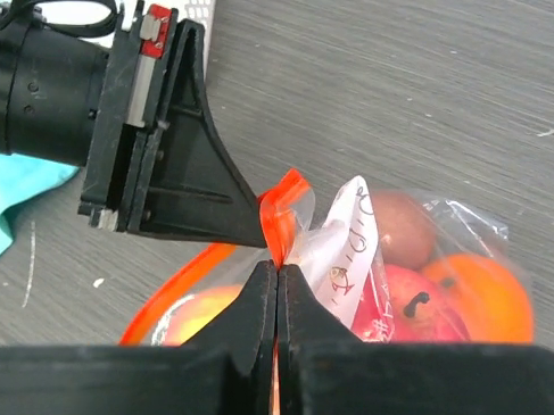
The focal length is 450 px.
Please tell me the depth of point (551, 158) as seen from the camera. Answer in mm.
around 332 millimetres
Please tell me the depth of point (493, 181) as seen from the camera. Answer in mm.
around 336 millimetres
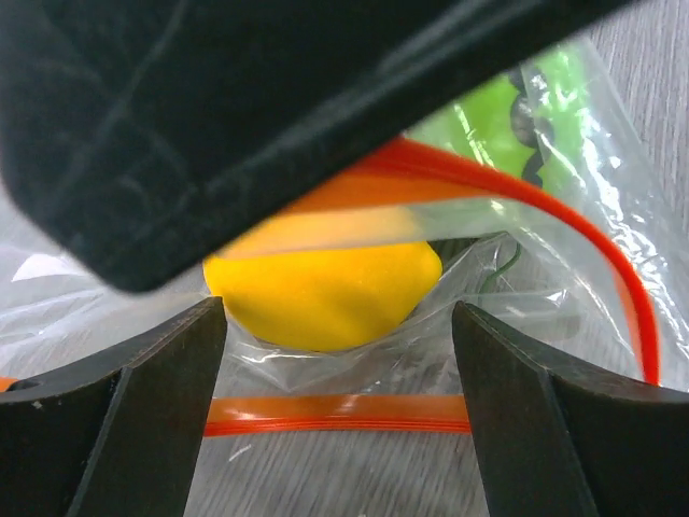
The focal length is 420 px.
Please tell me the depth of point (259, 261) as seen from the camera. Answer in mm.
around 148 millimetres
Please tell me the depth of point (75, 463) as seen from the camera. Answer in mm.
around 67 millimetres
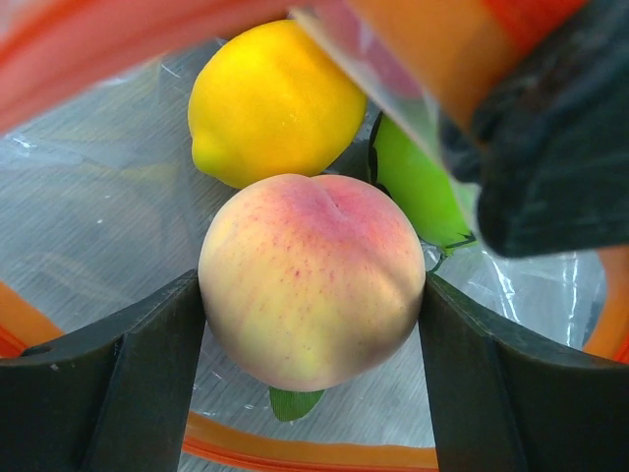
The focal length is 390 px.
Please tell me the depth of point (85, 448) as seen from the camera. Answer in mm.
around 75 millimetres
Please tell me the depth of point (344, 442) as seen from the camera. Answer in mm.
around 170 millimetres
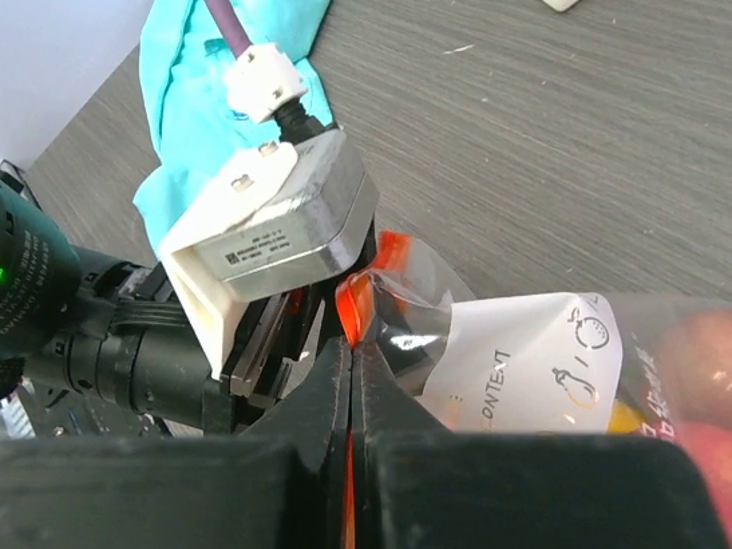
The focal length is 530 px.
Please tell me the depth of point (71, 421) as seen from the camera. Answer in mm.
around 438 millimetres
Please tell me the depth of point (205, 48) as seen from the camera. Answer in mm.
around 530 millimetres
